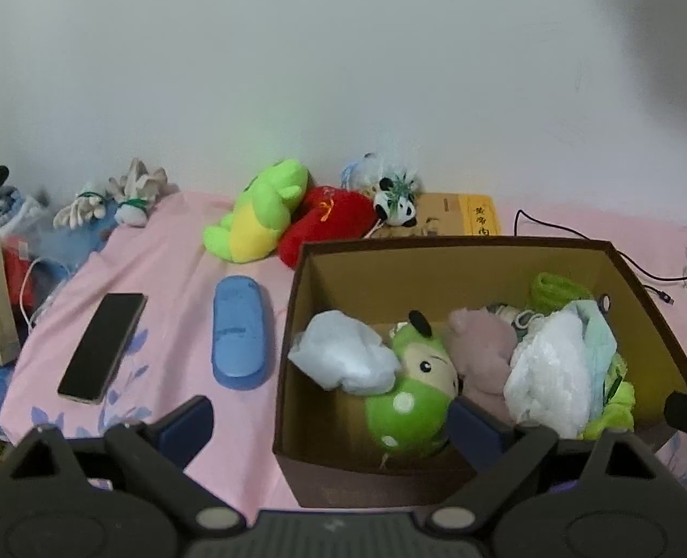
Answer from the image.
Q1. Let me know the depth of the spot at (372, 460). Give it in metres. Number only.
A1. 0.318

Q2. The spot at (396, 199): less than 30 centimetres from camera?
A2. No.

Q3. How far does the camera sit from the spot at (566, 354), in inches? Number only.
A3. 9.8

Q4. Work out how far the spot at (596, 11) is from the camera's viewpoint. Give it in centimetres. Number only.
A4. 38.7

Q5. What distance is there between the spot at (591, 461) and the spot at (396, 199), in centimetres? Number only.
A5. 51.0

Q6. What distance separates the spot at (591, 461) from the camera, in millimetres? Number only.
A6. 68

